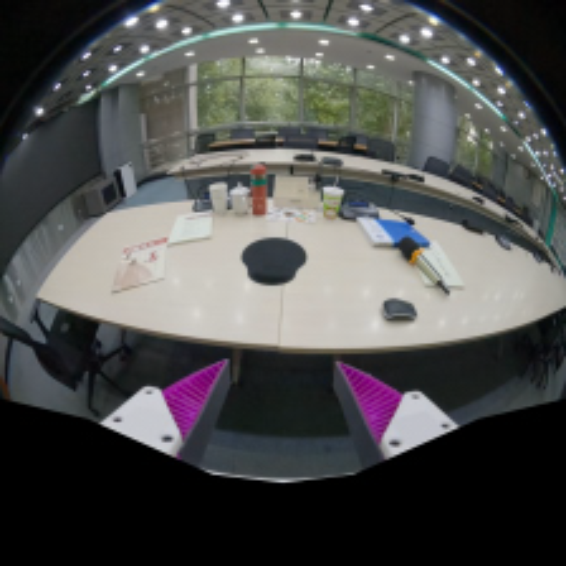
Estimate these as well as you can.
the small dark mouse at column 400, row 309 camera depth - 52.3 cm.
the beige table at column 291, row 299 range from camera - 58.3 cm.
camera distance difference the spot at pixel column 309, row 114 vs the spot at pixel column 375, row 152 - 130.8 cm.
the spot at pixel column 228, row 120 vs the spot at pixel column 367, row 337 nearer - The spot at pixel column 367, row 337.
